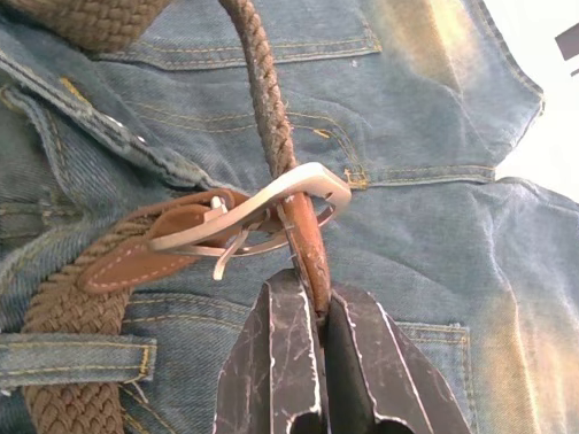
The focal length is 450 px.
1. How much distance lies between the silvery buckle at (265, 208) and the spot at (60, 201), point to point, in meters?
Approx. 0.080 meters.
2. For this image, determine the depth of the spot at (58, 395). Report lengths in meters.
Approx. 0.113 meters.
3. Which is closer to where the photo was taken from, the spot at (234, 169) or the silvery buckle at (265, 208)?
The silvery buckle at (265, 208).
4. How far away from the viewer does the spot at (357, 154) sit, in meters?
Approx. 0.245 meters.
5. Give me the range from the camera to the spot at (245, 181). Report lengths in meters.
Approx. 0.193 meters.
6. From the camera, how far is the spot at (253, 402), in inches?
Approx. 2.4 inches.
